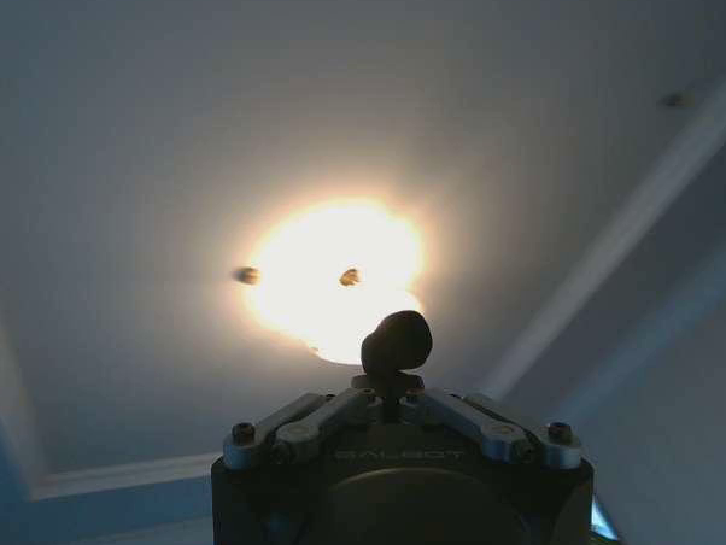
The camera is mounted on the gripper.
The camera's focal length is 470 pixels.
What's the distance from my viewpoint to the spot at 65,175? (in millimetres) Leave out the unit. 702
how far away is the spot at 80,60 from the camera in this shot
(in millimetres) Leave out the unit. 620
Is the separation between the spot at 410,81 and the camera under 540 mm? No.
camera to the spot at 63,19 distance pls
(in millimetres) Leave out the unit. 588
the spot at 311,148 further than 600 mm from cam Yes.
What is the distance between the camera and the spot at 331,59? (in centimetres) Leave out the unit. 71.6
